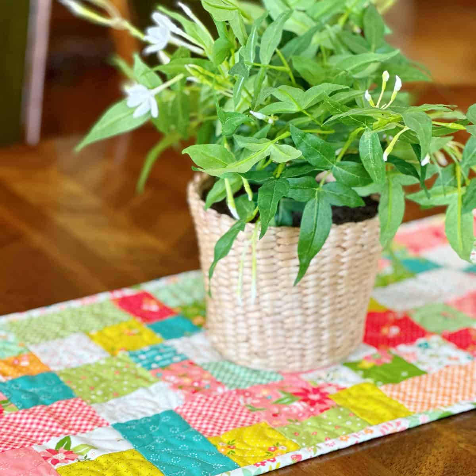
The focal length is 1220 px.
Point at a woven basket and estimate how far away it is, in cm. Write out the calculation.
Location: (279, 302)
Endpoints: (202, 267), (365, 315)
Size in pixels = sqrt((365 - 202)^2 + (315 - 267)^2) = 170 px
Physical size: about 14.0 cm
Depth = focal length * physical size / size in pixels = 1220 * 14.0 / 170 = 100.5 cm
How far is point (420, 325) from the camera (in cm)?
111.0
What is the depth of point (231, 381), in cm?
101.6
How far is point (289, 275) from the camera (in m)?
0.973
